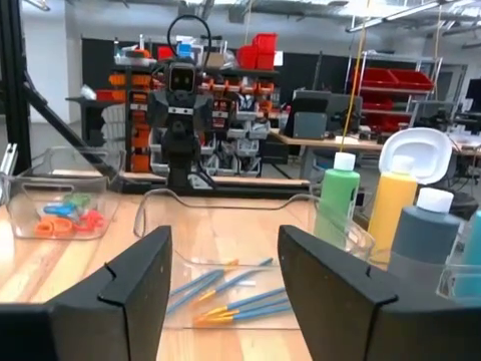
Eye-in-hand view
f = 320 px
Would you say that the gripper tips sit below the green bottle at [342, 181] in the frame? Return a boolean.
True.
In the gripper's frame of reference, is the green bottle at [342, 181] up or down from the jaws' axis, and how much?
Go 4.2 inches down.
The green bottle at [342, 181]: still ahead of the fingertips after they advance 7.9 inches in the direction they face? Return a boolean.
True
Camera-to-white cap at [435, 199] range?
12.4 inches.
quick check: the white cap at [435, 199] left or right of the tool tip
Right, that's it.
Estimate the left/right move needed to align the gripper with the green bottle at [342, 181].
It's 8.0 inches to the right.
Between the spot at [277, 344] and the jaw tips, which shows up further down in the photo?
In the photo, the spot at [277, 344] appears further down.
